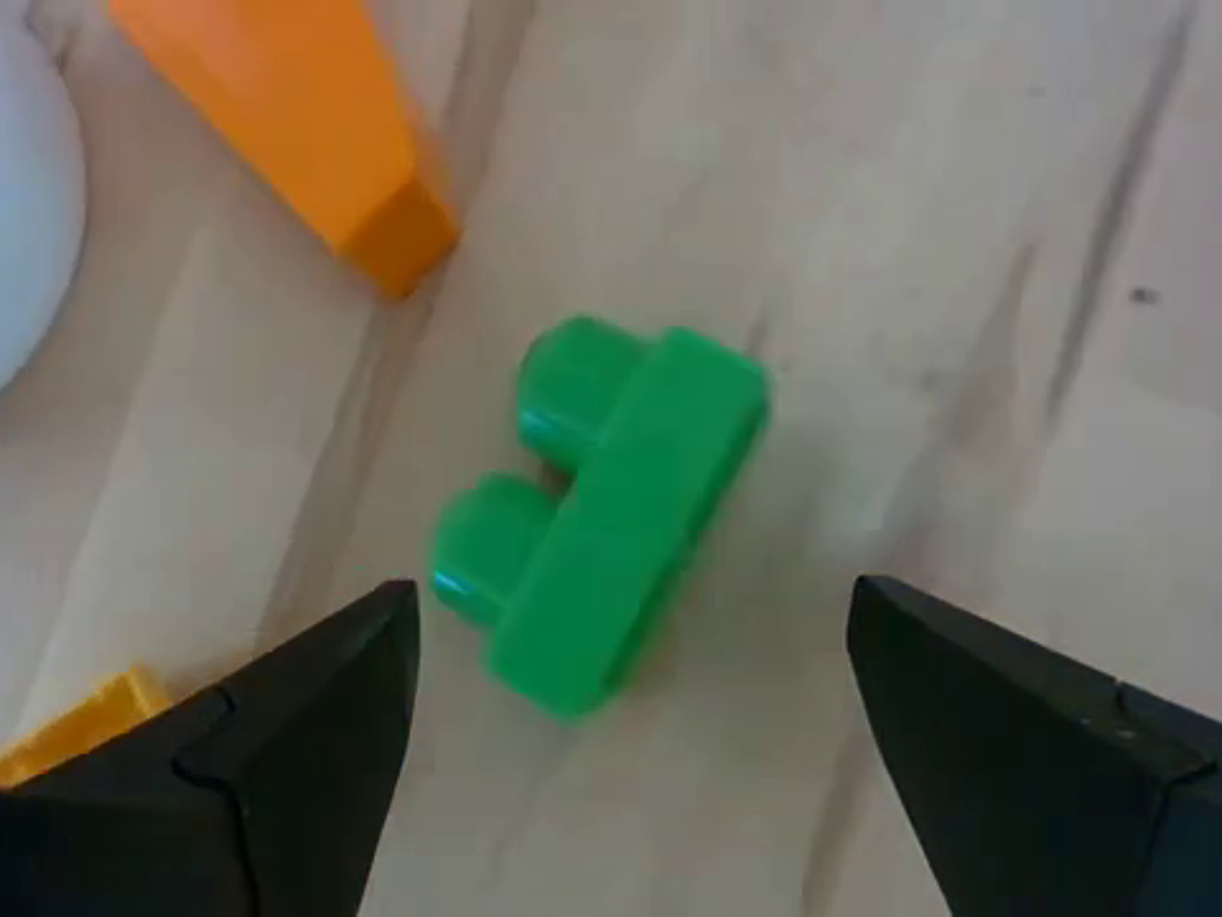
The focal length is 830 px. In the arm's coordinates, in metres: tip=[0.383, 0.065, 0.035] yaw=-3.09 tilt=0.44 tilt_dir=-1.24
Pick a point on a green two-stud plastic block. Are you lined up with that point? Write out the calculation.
Green two-stud plastic block: at (640, 408)
Spot straight below the gripper: (645, 599)
Gap right in the picture ~ -0.001 m
Gap up in the picture ~ 0.029 m
Picture right, in the arm's axes = (cos(yaw), sin(yaw)) = (cos(-3.09), sin(-3.09)) = (-0.999, -0.052)
Picture up, in the arm's axes = (-sin(yaw), cos(yaw)) = (0.052, -0.999)
Move = gap right * picture right + gap up * picture up = -0.001 * (-0.999, -0.052) + 0.029 * (0.052, -0.999) = (0.003, -0.029) m
New position = tip + move = (0.383, 0.065) + (0.003, -0.029) = (0.386, 0.036) m
Length of the move = sqrt(0.003**2 + (-0.029)**2) = 0.029 m
Lined up (within 0.02 m)? 0.029 >= 0.02, so no
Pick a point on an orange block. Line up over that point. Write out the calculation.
Orange block: at (278, 64)
Spot straight below the gripper: (645, 599)
Gap right in the picture ~ -0.061 m
Gap up in the picture ~ 0.089 m
Picture right, in the arm's axes = (cos(yaw), sin(yaw)) = (cos(-3.09), sin(-3.09)) = (-0.999, -0.052)
Picture up, in the arm's axes = (-sin(yaw), cos(yaw)) = (0.052, -0.999)
Move = gap right * picture right + gap up * picture up = -0.061 * (-0.999, -0.052) + 0.089 * (0.052, -0.999) = (0.066, -0.086) m
New position = tip + move = (0.383, 0.065) + (0.066, -0.086) = (0.449, -0.021) m
Length of the move = sqrt(0.066**2 + (-0.086)**2) = 0.108 m
Lined up already (within 0.02 m)? 0.108 >= 0.02, so no
